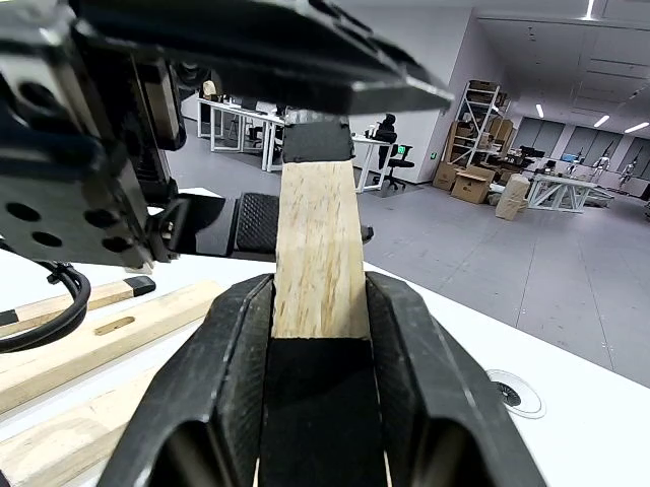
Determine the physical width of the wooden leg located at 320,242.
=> 2.7 cm.
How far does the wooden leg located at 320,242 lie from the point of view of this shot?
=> 9.9 cm.
